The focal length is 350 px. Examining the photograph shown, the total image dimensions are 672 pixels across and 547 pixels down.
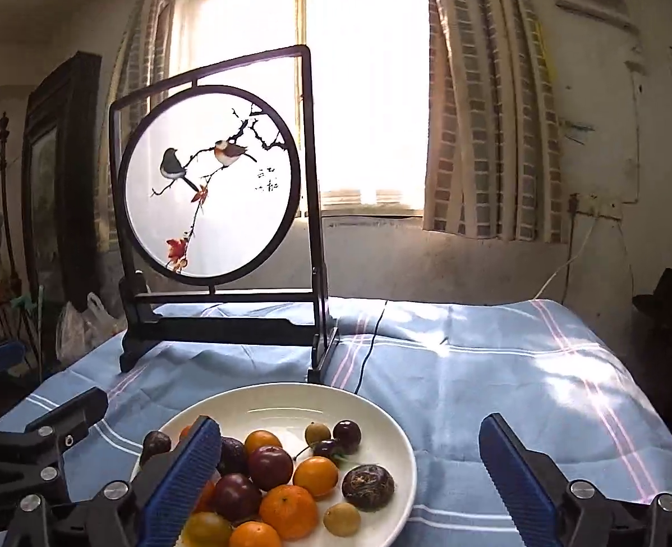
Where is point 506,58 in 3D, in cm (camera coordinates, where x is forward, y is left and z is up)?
(76.6, -46.8, 64.1)

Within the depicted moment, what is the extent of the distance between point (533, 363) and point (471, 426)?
17.3 centimetres

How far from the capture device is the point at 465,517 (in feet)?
0.707

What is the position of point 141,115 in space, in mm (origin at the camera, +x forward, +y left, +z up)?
(1093, 750, 641)

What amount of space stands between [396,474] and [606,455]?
22.4 cm

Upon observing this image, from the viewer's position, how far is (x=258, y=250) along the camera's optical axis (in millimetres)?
483

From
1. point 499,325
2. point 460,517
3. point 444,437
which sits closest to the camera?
point 460,517

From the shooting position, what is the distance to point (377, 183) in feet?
3.677

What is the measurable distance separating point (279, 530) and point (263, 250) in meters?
0.362

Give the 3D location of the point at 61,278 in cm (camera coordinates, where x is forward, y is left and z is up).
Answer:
(129.3, 133.4, 3.3)

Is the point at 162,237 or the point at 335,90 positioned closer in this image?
the point at 162,237

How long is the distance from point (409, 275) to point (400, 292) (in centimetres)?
6.7

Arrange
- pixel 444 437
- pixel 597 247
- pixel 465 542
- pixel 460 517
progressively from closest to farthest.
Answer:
pixel 465 542, pixel 460 517, pixel 444 437, pixel 597 247

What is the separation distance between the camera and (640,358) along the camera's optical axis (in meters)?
0.824

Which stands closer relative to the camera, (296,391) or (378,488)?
(378,488)

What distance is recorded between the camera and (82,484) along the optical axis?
0.239m

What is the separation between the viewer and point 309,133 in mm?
418

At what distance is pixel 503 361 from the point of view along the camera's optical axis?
0.447 m

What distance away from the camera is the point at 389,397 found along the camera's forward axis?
1.301ft

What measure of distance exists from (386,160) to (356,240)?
0.287 m

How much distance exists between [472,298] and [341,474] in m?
0.953

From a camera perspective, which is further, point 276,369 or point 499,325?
point 499,325

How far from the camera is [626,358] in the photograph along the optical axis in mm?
930
